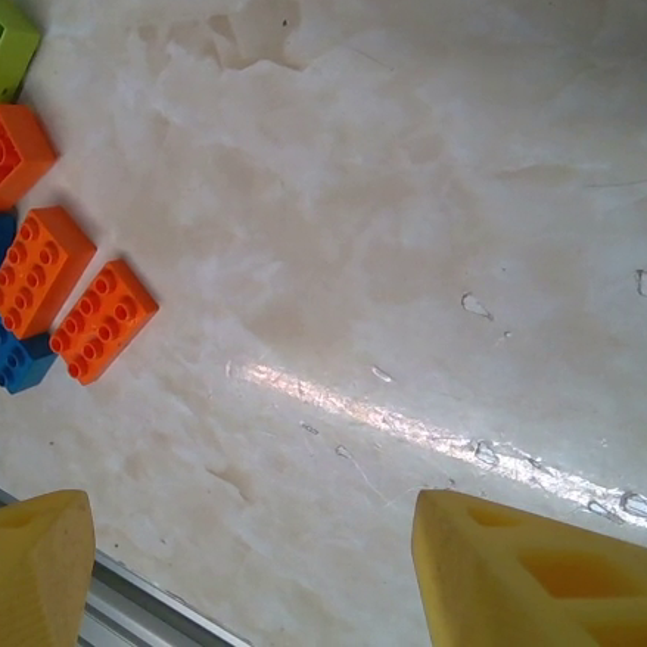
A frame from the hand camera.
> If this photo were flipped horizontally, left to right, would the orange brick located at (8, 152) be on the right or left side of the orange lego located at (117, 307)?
Right
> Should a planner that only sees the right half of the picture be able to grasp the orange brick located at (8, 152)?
No
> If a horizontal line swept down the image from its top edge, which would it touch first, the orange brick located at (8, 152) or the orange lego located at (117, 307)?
The orange brick
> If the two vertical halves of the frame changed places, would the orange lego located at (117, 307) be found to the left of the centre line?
No
